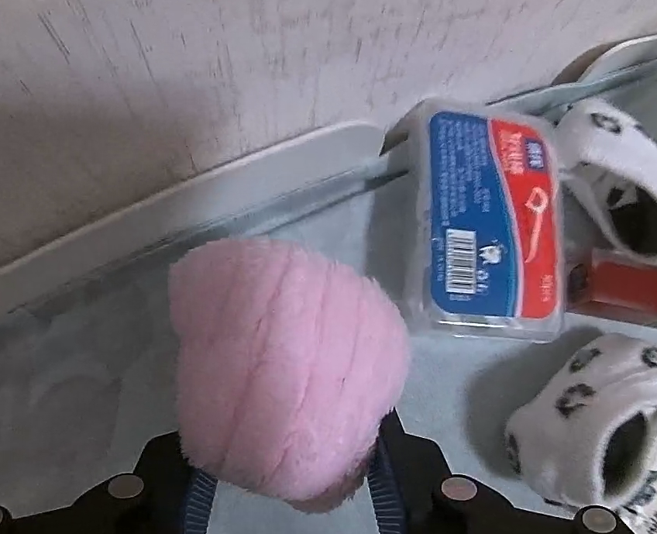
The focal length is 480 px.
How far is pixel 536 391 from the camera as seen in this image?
151mm

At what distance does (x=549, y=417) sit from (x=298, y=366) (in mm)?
99

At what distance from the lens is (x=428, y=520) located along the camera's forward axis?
0.073 metres

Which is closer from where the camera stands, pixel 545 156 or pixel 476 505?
pixel 476 505

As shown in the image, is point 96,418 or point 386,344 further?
point 96,418

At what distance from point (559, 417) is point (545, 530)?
0.255ft

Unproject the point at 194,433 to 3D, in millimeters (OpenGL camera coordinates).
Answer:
(-25, -31, -84)

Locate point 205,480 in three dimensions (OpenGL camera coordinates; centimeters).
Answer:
(-2.5, -4.3, -8.7)

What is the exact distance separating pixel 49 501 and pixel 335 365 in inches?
5.74

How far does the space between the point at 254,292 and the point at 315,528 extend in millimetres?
98

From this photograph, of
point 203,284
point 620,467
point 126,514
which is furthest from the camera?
point 620,467

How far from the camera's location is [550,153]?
0.157 metres

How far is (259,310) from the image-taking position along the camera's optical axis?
0.090 metres

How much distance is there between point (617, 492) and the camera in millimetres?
127

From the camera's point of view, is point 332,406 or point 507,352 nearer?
point 332,406

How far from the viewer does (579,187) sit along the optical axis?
0.157 metres

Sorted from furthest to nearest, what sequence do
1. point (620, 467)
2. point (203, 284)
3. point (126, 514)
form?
1. point (620, 467)
2. point (203, 284)
3. point (126, 514)

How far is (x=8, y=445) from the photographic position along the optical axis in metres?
0.161

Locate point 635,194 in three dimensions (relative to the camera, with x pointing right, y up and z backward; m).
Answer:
(0.115, 0.030, -0.150)

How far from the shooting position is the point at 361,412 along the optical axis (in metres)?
0.096

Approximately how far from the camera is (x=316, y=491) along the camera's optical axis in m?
0.091

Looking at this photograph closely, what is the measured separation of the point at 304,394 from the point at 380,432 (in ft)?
0.077

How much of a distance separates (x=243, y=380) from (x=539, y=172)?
0.417ft
